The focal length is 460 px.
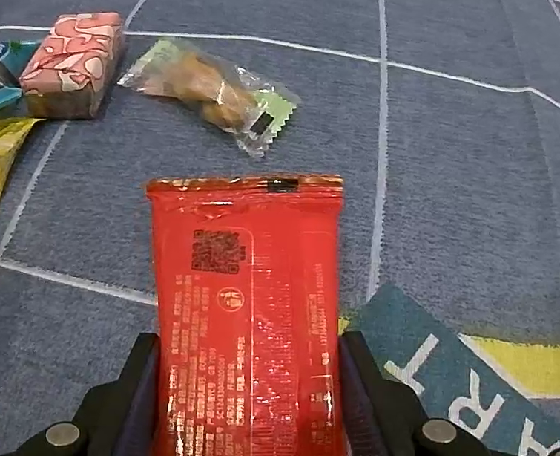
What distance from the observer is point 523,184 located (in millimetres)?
163

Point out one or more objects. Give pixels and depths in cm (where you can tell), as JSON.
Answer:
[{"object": "clear nut bag", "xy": [215, 90]}, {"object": "pink box", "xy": [74, 67], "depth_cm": 15.4}, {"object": "red packet", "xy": [252, 350], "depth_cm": 11.2}, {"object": "blue grid tablecloth", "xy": [475, 82], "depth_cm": 19.2}]

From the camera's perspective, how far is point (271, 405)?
10.5cm

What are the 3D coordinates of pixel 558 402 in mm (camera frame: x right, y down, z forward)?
(90, 55, 120)

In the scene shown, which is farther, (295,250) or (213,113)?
(213,113)

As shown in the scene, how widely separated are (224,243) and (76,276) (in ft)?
0.169

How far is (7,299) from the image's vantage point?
0.427 feet

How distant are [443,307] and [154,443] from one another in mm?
93

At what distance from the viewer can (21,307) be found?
129 mm

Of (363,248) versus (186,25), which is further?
(186,25)

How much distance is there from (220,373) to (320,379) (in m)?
0.025

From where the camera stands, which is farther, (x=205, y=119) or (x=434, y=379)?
(x=205, y=119)

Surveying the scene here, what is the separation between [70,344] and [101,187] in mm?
58

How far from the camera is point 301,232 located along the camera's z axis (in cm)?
13.3

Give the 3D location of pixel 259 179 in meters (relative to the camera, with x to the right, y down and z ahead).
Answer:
(-0.006, -0.015, 0.141)

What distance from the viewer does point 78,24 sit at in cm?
16.6

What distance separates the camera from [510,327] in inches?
5.24

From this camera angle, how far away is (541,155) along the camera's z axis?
0.561ft
